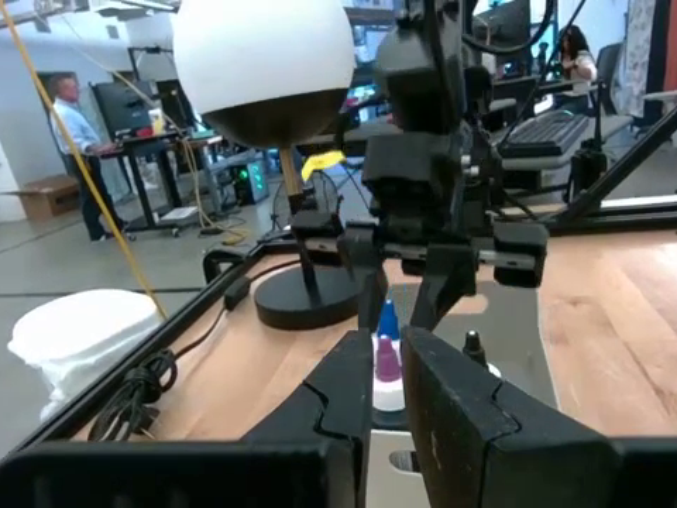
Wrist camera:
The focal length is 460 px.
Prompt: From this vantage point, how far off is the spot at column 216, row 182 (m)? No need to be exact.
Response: roughly 4.43 meters

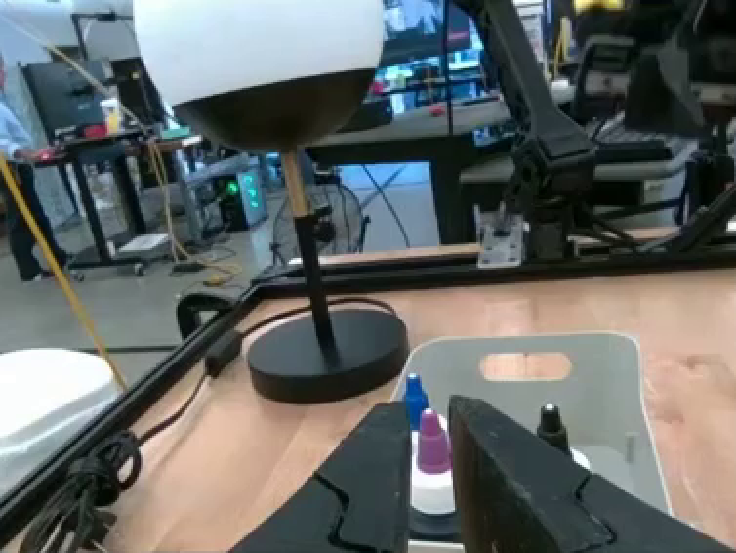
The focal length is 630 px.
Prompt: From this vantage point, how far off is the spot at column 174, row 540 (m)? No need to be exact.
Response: roughly 0.39 meters

